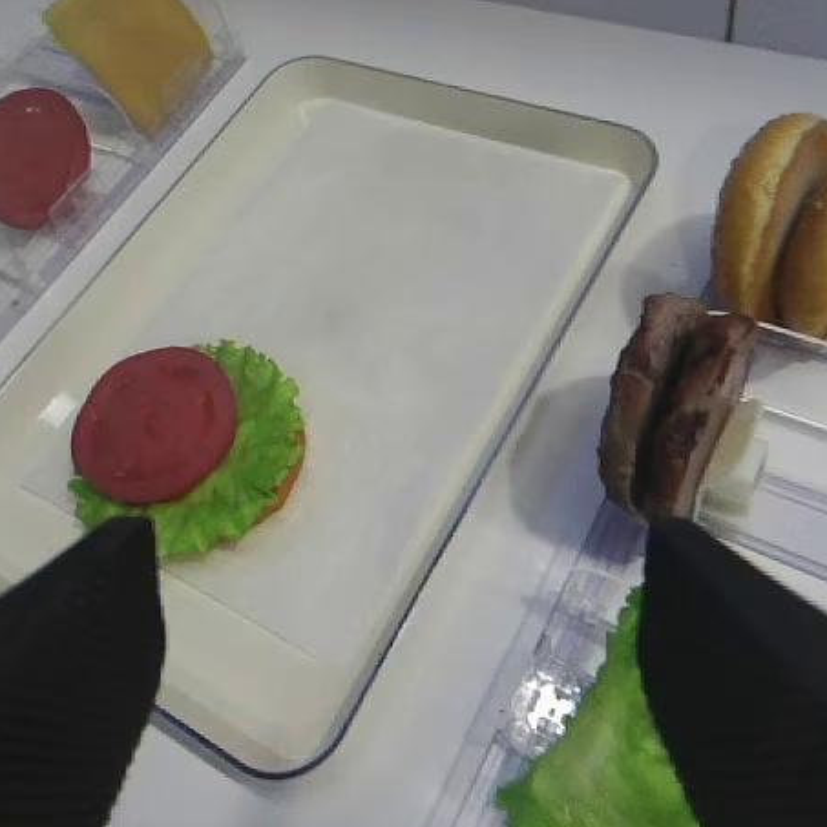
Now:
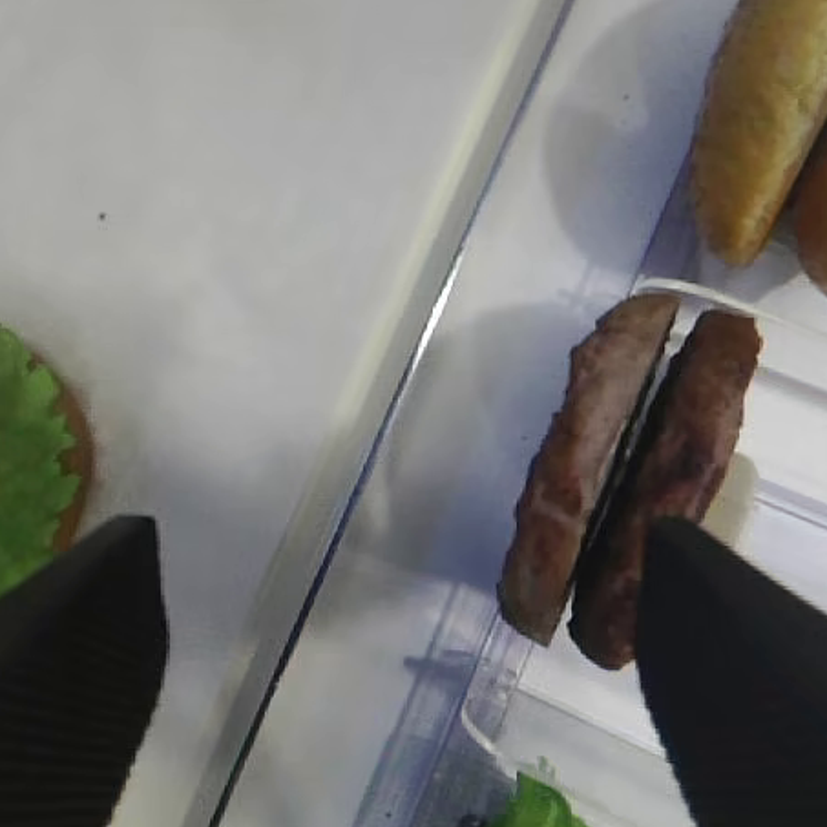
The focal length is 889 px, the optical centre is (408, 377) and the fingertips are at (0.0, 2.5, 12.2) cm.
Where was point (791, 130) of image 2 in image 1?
[761, 205]
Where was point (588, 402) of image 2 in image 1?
[654, 314]
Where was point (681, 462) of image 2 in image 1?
[708, 349]
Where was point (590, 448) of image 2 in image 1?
[656, 332]
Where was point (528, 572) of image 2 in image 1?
[619, 411]
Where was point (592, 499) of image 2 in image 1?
[657, 366]
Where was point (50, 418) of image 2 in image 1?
[290, 411]
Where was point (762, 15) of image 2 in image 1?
[743, 158]
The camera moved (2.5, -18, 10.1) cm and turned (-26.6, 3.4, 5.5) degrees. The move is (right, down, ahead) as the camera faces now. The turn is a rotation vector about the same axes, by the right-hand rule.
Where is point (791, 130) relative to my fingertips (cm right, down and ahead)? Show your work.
Same point in image 1: (761, 205)
Lens distortion: small
Corrected for the turn = (761, 205) rotated by (26.6, -3.4, -5.5) degrees = (734, -337)
Shift in y = -337 - 130 = -467 px
Pixels from centre = -337 - 377 = -714 px
Depth = (focal length * move down - pixels from centre * move ahead) / shift = (889 * (-18) - (-714) * 10.1) / (-467) = (-16002 - (-7211.4)) / (-467) = -8790.6 / (-467) = 18.8 cm
Right of the camera = (x - centre x) * depth / focal length = (791 - 408) * 18.8 / 889 = 8.1 cm
Down from the camera = (y - centre y) * depth / focal length = (130 - 377) * 18.8 / 889 = -5.2 cm
Offset = (right, down, depth) - fingertips = (8.1, -5.2, 18.8) - (0.0, 2.5, 12.2) = (8.1, -7.7, 6.6) cm
Between the fingers? no
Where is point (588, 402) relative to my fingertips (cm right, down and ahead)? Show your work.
Same point in image 1: (654, 314)
Lens distortion: small
Corrected for the turn = (654, 314) rotated by (26.6, -3.4, -5.5) degrees = (602, -171)
Shift in y = -171 - 402 = -573 px
Pixels from centre = -171 - 377 = -548 px
Depth = (focal length * move down - pixels from centre * move ahead) / shift = (889 * (-18) - (-548) * 10.1) / (-573) = (-16002 - (-5534.8)) / (-573) = -10467.2 / (-573) = 18.3 cm
Right of the camera = (x - centre x) * depth / focal length = (588 - 408) * 18.3 / 889 = 3.7 cm
Down from the camera = (y - centre y) * depth / focal length = (402 - 377) * 18.3 / 889 = 0.5 cm
Offset = (right, down, depth) - fingertips = (3.7, 0.5, 18.3) - (0.0, 2.5, 12.2) = (3.7, -2.0, 6.1) cm
Between the fingers? no
